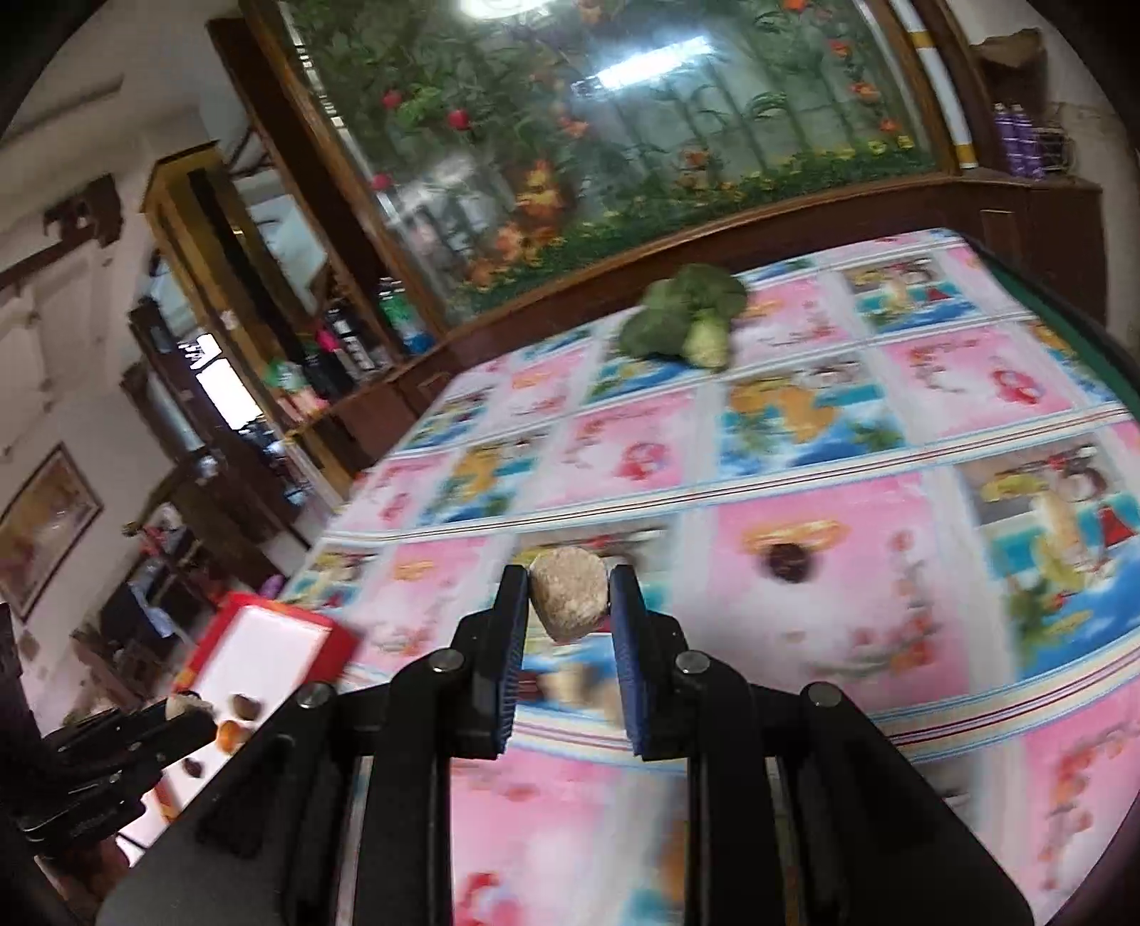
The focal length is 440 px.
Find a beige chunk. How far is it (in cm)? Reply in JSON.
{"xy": [568, 577], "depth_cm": 12.4}
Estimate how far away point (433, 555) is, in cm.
34.9
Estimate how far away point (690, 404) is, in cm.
34.3
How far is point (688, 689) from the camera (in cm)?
6.9
